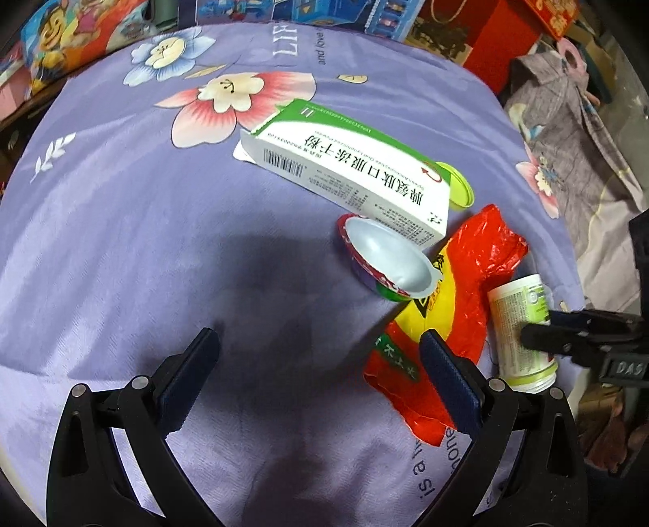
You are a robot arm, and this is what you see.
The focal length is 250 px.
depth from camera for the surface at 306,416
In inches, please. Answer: About 5 inches
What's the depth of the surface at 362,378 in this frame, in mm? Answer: About 130 millimeters
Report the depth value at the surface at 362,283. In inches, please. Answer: About 6 inches
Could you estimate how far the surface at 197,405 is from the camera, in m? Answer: About 0.10 meters
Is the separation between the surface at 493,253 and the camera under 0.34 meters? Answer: Yes
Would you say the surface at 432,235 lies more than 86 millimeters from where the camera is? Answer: Yes
